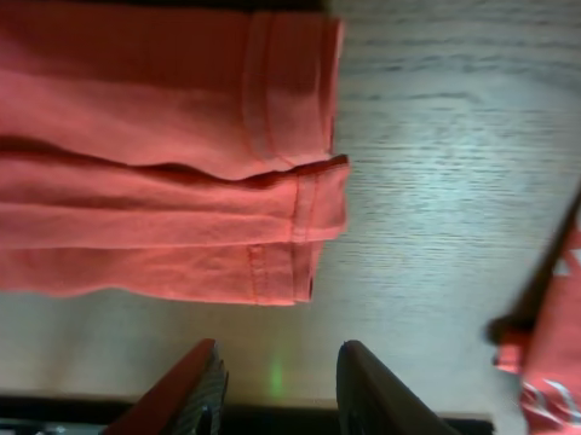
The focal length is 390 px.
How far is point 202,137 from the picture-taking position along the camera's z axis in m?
0.12

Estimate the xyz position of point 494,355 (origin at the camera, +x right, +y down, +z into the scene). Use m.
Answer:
(0.135, 0.092, 0.263)

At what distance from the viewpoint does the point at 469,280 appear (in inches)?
8.10

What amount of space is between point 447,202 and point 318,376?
18.9 centimetres

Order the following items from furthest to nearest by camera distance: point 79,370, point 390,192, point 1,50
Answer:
point 79,370
point 390,192
point 1,50

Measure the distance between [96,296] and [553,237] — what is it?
0.25 m

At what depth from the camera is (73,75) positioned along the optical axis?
109mm

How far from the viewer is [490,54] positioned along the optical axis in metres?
0.12

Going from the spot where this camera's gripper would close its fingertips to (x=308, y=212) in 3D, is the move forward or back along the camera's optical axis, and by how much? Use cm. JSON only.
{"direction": "forward", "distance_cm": 5.1}

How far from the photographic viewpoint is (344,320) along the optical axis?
0.787ft

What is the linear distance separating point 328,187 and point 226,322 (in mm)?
144

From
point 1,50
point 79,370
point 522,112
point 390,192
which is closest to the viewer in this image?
point 1,50

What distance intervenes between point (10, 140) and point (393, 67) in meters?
0.13

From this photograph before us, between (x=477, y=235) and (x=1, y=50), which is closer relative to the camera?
(x=1, y=50)

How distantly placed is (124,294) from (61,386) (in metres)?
0.18

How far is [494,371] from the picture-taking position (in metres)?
0.28

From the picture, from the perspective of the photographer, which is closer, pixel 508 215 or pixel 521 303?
pixel 508 215

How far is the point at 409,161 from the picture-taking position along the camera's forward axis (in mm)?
154

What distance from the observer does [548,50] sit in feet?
0.40

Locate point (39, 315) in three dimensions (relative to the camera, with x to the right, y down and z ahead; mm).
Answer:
(-166, 65, 253)

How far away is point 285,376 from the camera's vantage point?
30.3 cm

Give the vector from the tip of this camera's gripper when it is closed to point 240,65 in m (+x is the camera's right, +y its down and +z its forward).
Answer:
(-0.011, -0.076, 0.011)

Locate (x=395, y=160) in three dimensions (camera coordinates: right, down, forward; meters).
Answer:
(0.040, -0.022, 0.153)

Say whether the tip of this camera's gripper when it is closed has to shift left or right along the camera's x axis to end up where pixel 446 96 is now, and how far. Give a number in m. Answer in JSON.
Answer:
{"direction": "right", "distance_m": 0.056}

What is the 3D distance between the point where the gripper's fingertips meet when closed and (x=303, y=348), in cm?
18.2

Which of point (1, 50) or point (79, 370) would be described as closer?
point (1, 50)

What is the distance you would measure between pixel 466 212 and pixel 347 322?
10.4 centimetres
